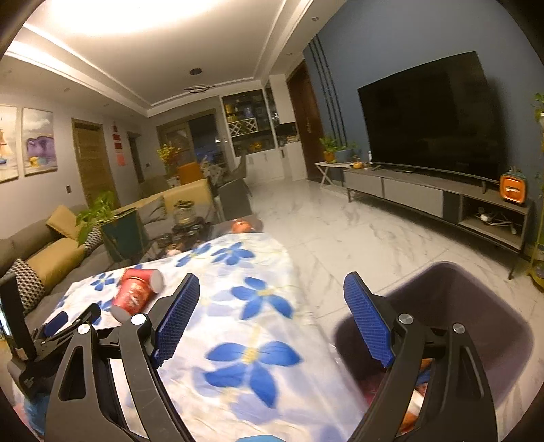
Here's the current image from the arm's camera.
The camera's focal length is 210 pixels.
> Compare the depth of the spot at pixel <245, 192> and the dark television at <428, 116>; which is closer to the camera?
the dark television at <428, 116>
> Depth of the grey console at <408, 194> from the viewer?
4.4 feet
> If I'm looking through this camera, how far away is the spot at pixel <353, 65>?
6.0 feet
> Tell me which of the spot at pixel <331, 80> and the spot at pixel <339, 175> is more distant from the lens.
the spot at pixel <339, 175>
> Please tell me the depth of the spot at pixel <261, 201> as seen from the camera.
11.1 feet
